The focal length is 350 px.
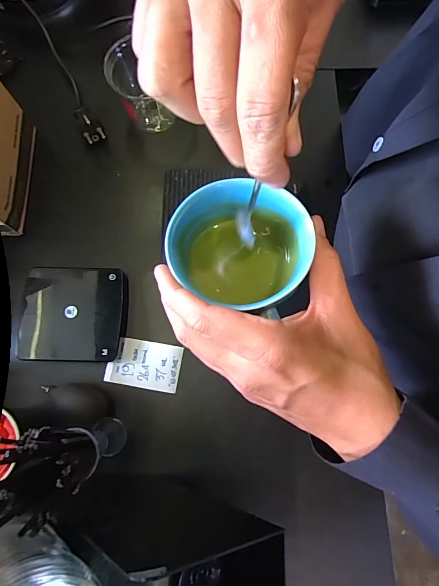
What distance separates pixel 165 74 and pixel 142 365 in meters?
0.349

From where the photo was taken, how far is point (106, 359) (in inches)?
16.30

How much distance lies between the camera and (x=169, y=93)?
143mm

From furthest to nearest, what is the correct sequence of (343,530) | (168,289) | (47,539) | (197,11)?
1. (343,530)
2. (47,539)
3. (168,289)
4. (197,11)

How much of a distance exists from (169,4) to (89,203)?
15.50 inches

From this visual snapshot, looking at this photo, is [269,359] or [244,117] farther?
[269,359]

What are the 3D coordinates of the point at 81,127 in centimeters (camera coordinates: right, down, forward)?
(-18.6, -22.4, 46.8)

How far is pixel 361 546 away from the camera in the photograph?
0.397 metres

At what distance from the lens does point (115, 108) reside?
0.503 metres

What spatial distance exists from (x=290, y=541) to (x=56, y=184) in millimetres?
542

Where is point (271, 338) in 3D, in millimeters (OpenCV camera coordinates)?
(29, 25, 189)

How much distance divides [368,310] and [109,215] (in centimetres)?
35.5

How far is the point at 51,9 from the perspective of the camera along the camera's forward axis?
0.519 metres

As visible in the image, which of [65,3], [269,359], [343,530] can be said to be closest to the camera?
[269,359]

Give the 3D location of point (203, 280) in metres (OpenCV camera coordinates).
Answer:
(-0.012, -0.009, 0.265)

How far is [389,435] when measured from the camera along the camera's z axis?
199mm

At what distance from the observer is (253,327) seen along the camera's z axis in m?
0.192

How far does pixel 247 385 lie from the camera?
0.670 ft

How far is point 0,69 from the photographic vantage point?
0.554 meters

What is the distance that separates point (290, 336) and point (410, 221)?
0.146 meters

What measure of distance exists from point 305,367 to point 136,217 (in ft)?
1.193

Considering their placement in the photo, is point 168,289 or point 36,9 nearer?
point 168,289

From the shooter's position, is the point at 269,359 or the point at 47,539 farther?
the point at 47,539
